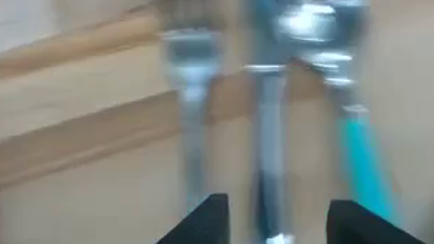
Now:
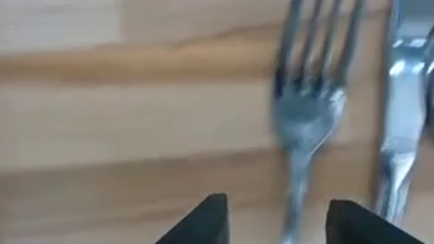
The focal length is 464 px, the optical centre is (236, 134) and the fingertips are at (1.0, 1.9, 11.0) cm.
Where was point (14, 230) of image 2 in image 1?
[2, 186]
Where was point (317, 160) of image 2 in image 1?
[207, 93]
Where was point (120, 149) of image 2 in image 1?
[67, 110]
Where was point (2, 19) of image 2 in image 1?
out of view
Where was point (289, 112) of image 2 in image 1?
[180, 60]
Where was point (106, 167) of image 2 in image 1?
[58, 126]
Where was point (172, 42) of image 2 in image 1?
[90, 26]
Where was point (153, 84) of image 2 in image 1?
[82, 59]
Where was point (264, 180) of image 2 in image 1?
[171, 114]
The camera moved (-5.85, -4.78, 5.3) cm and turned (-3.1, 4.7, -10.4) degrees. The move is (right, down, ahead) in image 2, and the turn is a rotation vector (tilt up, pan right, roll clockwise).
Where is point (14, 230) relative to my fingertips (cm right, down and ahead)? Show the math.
Match in image 1: (2, 186)
Lens distortion: small
Corrected for the turn = (2, 186) rotated by (3.1, -4.7, 10.4) degrees = (-51, 114)
Shift in y = 114 - 230 = -116 px
Pixels from centre = 114 - 134 = -20 px
Depth = (focal length * move down - pixels from centre * move ahead) / shift = (464 * (-4.78) - (-20) * 5.3) / (-116) = (-2217.92 - (-106)) / (-116) = -2111.92 / (-116) = 18.2 cm
Right of the camera = (x - centre x) * depth / focal length = (14 - 236) * 18.2 / 464 = -8.7 cm
Down from the camera = (y - centre y) * depth / focal length = (230 - 134) * 18.2 / 464 = 3.8 cm
Offset = (right, down, depth) - fingertips = (-8.7, 3.8, 18.2) - (1.0, 1.9, 11.0) = (-9.7, 1.9, 7.2) cm
Between the fingers? no
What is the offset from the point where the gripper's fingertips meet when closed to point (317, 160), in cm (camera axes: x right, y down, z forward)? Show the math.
Match in image 1: (207, 93)
Lens distortion: small
Corrected for the turn = (207, 93) rotated by (3.1, -4.7, 10.4) degrees = (179, 59)
Shift in x = 179 - 317 = -138 px
Pixels from centre = 179 - 236 = -57 px
Depth = (focal length * move right - pixels from centre * move ahead) / shift = (464 * (-5.85) - (-57) * 5.3) / (-138) = (-2714.4 - (-302.1)) / (-138) = -2412.3 / (-138) = 17.5 cm
Right of the camera = (x - centre x) * depth / focal length = (317 - 236) * 17.5 / 464 = 3.1 cm
Down from the camera = (y - centre y) * depth / focal length = (160 - 134) * 17.5 / 464 = 1.0 cm
Offset = (right, down, depth) - fingertips = (3.1, 1.0, 17.5) - (1.0, 1.9, 11.0) = (2.1, -0.9, 6.5) cm
Between the fingers? no
